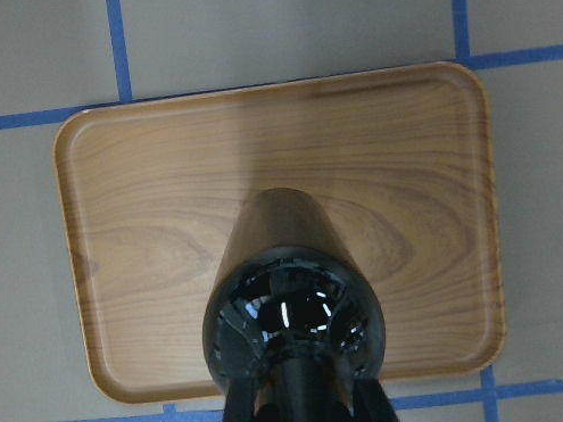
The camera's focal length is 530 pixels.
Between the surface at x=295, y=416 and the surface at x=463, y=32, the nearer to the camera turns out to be the surface at x=295, y=416.
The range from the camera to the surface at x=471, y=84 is 37.2 cm.
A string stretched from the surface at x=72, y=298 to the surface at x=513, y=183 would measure 34.0 cm.
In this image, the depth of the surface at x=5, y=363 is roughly 40.8 cm.
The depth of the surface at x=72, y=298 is 40.0 cm.
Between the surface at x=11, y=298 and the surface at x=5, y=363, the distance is 5.4 cm.
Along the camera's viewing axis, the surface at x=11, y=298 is 40.2 cm out.
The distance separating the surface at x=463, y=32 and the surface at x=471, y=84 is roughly 3.8 cm.
